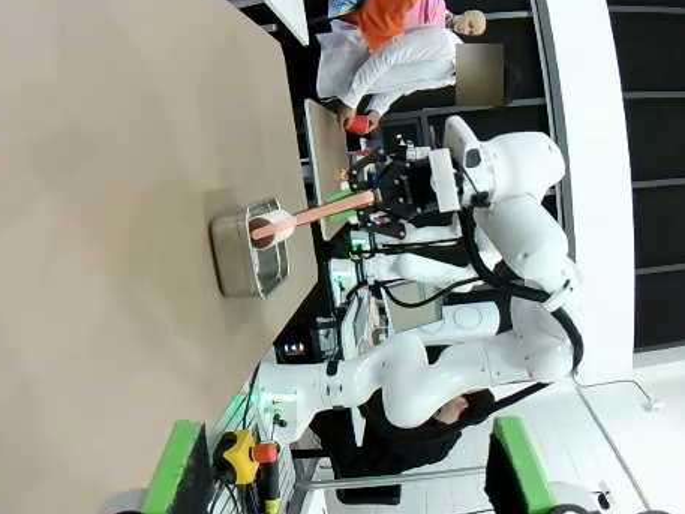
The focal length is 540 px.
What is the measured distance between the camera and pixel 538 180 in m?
0.746

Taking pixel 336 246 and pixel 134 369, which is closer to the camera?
pixel 134 369

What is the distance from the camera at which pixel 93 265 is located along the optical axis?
1.380 feet

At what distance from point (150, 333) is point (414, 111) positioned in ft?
15.091

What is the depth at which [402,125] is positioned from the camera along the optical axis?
15.963 feet

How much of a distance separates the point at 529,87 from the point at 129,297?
15.567 feet

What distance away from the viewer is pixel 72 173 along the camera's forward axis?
0.402 meters

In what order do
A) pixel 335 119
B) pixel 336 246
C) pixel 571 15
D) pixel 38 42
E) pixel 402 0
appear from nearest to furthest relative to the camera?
pixel 38 42
pixel 402 0
pixel 336 246
pixel 335 119
pixel 571 15

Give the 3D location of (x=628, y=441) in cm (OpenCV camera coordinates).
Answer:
(227.5, 143.7, 373.6)

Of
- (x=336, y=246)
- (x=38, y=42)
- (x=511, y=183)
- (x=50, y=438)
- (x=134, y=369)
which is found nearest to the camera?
(x=50, y=438)

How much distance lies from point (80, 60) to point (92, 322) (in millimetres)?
228

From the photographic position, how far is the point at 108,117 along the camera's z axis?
0.466m

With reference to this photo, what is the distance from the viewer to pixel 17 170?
332mm

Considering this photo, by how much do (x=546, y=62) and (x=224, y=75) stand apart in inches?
171.80

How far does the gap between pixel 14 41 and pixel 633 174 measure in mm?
5066

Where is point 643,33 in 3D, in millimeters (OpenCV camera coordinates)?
(2728, -2066, 4156)

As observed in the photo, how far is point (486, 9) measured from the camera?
14.364ft

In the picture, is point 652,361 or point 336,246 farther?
point 652,361

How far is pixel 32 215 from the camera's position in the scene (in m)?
0.347

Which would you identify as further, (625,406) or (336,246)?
(625,406)

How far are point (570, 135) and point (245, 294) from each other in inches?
173.72

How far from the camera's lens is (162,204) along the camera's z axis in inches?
22.15

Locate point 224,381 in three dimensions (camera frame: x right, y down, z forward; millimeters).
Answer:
(-150, 157, 667)
